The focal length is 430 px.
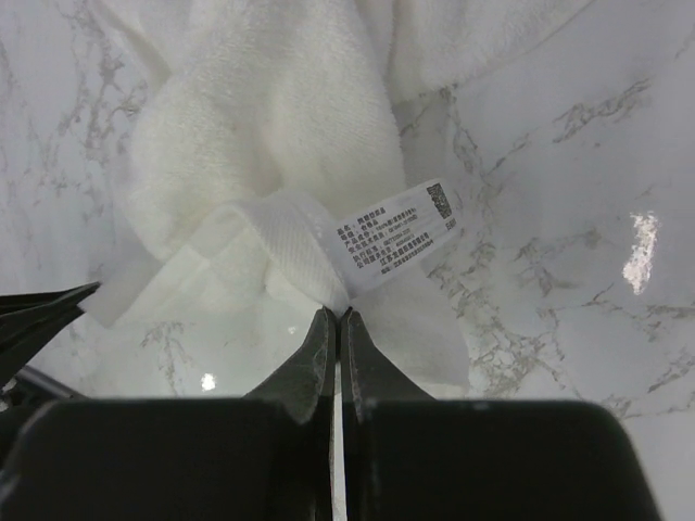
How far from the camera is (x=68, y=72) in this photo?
369mm

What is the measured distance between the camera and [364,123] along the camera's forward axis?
191 mm

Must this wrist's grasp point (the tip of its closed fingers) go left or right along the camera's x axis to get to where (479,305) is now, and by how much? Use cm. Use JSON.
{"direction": "right", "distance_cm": 7.3}

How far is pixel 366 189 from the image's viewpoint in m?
0.209

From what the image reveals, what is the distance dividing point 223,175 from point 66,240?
31.6 centimetres

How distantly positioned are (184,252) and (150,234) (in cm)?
2.1

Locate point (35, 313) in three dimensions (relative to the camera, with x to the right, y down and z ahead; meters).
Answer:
(-0.220, 0.037, 0.298)

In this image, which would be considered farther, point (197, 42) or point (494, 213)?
point (494, 213)

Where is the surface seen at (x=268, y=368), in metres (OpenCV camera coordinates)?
(-0.057, 0.079, 0.315)

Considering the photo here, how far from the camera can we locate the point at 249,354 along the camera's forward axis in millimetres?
322

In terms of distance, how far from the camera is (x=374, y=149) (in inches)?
7.76

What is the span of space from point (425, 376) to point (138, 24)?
0.882 feet

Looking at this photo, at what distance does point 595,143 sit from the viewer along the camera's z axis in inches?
7.26

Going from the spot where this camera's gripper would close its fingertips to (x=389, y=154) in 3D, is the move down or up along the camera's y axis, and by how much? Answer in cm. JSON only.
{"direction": "up", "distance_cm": 7.1}

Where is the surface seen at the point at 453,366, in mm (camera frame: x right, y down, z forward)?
(44, 43, 172)

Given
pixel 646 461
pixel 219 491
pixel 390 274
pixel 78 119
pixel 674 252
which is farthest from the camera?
pixel 78 119

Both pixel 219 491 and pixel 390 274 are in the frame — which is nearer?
pixel 219 491

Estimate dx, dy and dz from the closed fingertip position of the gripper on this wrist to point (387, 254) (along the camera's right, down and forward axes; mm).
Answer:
(17, -23, 5)

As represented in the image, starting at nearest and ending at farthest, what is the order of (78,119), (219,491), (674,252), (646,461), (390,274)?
(219,491) < (390,274) < (674,252) < (646,461) < (78,119)

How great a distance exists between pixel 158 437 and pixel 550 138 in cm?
20.6

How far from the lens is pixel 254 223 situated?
142 millimetres

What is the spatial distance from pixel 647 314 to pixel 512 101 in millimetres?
114

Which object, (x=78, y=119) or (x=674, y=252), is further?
(x=78, y=119)

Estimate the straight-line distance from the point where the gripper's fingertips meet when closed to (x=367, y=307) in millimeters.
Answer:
13

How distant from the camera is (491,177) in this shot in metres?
0.209

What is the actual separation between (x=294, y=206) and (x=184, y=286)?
0.486ft

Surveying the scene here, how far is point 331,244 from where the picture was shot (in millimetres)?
144
